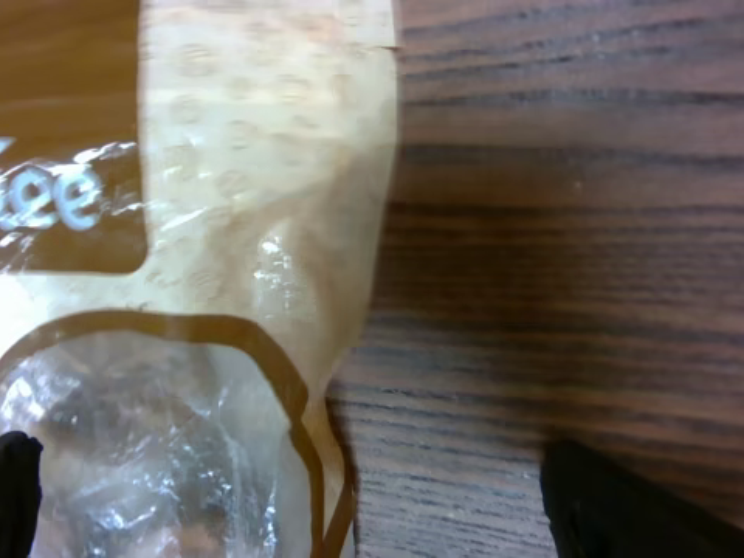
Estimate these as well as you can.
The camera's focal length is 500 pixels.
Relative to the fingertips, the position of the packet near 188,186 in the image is higher.
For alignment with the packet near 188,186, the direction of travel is left.
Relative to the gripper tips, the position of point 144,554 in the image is lower.
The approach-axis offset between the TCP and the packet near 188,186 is 2.2 cm.
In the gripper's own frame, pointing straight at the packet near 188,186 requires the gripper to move up.
